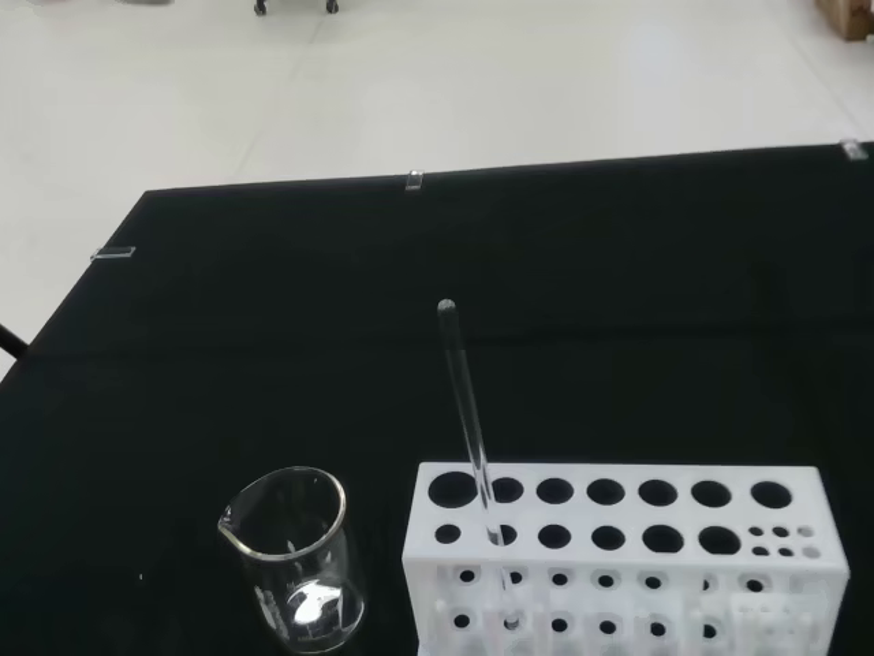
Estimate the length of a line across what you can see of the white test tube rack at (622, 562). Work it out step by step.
Real size ≈ 22.7 cm
Edges: (402, 558), (846, 558)
Size in the image = 846 − 402 = 444 px
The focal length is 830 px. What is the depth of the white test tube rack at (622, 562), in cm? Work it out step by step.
Depth = focal length × real size ÷ size in the image = 830 × 22.7 ÷ 444 = 42.4 cm
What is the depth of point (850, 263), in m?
0.769
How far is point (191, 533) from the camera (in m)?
0.594
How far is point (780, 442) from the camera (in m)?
0.604
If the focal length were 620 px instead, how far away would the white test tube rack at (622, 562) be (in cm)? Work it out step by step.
Depth = focal length × real size ÷ size in the image = 620 × 22.7 ÷ 444 = 31.7 cm
